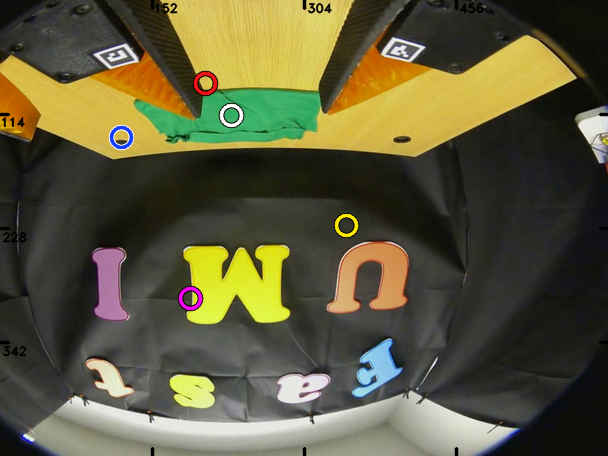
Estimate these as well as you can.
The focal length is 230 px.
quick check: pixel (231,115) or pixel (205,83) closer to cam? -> pixel (205,83)
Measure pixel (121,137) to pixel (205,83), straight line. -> 0.315 m
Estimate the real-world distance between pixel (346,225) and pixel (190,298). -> 0.542 m
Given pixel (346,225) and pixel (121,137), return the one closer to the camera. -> pixel (121,137)
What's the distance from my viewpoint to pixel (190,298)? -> 0.595 m
